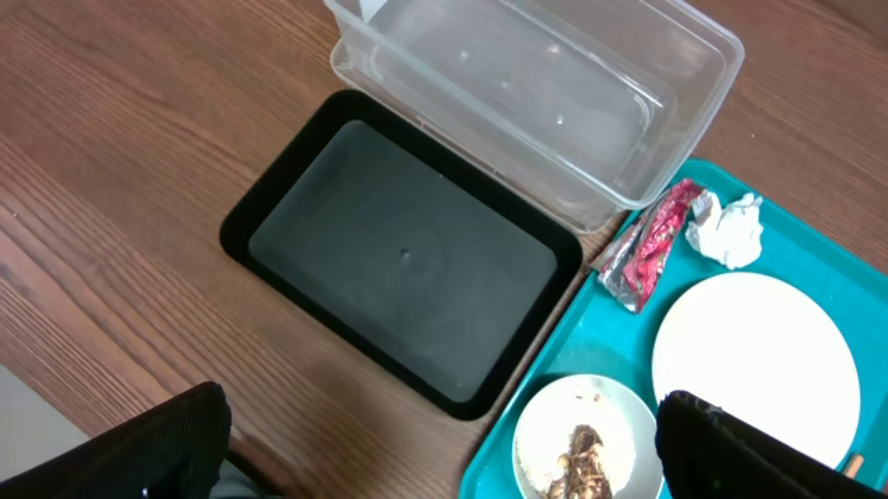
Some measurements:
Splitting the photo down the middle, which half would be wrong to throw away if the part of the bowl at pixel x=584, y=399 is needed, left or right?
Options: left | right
right
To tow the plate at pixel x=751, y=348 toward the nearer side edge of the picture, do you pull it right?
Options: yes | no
yes
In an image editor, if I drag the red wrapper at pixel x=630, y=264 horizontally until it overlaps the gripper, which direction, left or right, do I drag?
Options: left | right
left
